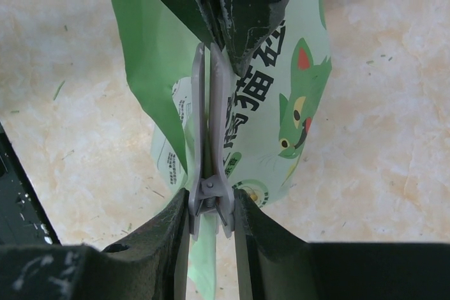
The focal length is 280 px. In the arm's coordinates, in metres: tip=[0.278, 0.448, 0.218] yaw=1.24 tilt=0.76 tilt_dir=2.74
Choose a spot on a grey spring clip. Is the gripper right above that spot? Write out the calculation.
Grey spring clip: pixel (217, 127)
Spot straight below the gripper: (215, 193)
Offset right in the image ≈ 0.001 m
Offset up in the image ≈ 0.035 m
Image right, in the arm's axes = (cos(yaw), sin(yaw)) = (cos(1.24), sin(1.24)) = (0.325, 0.946)
Image up, in the arm's axes = (-sin(yaw), cos(yaw)) = (-0.946, 0.325)
Move = offset right × image right + offset up × image up = 0.001 × (0.325, 0.946) + 0.035 × (-0.946, 0.325) = (-0.033, 0.012) m
Target = tip + move = (0.278, 0.448) + (-0.033, 0.012) = (0.245, 0.460) m
Length of the move = √((-0.033)² + 0.012²) = 0.035 m
Lined up (within 0.02 m)? 0.035 ≥ 0.02, so no
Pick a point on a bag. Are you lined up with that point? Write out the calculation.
Bag: pixel (271, 108)
Spot straight below the gripper: (215, 193)
Offset right in the image ≈ 0.043 m
Offset up in the image ≈ 0.048 m
Image right, in the arm's axes = (cos(yaw), sin(yaw)) = (cos(1.24), sin(1.24)) = (0.325, 0.946)
Image up, in the arm's axes = (-sin(yaw), cos(yaw)) = (-0.946, 0.325)
Move = offset right × image right + offset up × image up = 0.043 × (0.325, 0.946) + 0.048 × (-0.946, 0.325) = (-0.031, 0.056) m
Target = tip + move = (0.278, 0.448) + (-0.031, 0.056) = (0.247, 0.504) m
Length of the move = √((-0.031)² + 0.056²) = 0.064 m
Lined up (within 0.02 m)? 0.064 ≥ 0.02, so no
